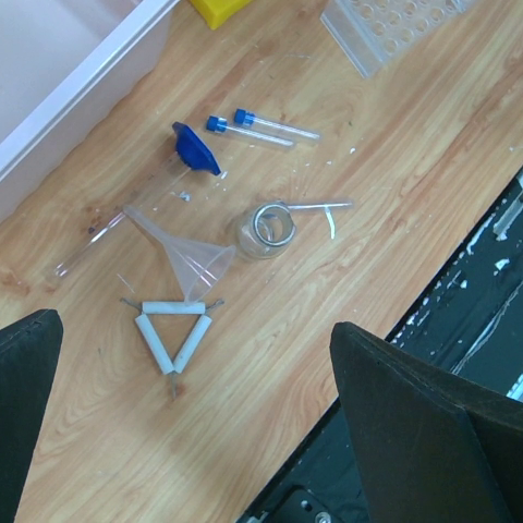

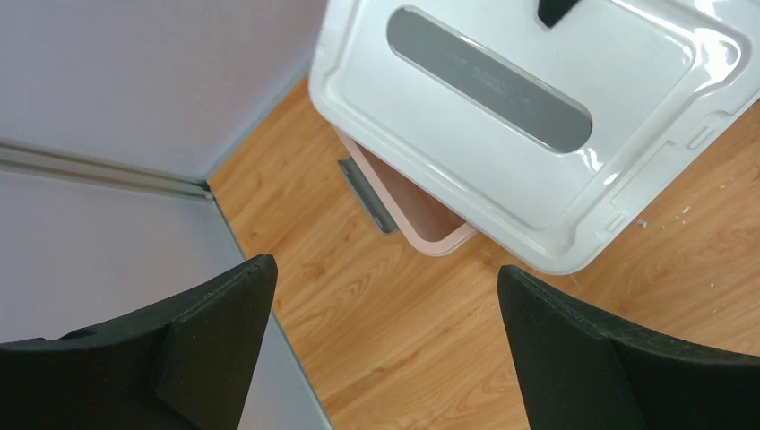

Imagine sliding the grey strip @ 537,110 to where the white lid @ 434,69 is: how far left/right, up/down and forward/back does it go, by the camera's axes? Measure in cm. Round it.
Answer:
Left by 7 cm, then up by 4 cm, then forward by 3 cm
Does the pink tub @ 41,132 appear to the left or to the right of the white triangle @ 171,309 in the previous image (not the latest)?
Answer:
Left
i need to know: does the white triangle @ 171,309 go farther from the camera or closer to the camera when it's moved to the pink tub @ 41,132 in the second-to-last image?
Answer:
Closer
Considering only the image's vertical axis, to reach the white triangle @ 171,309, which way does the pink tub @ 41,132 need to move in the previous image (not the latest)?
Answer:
Down
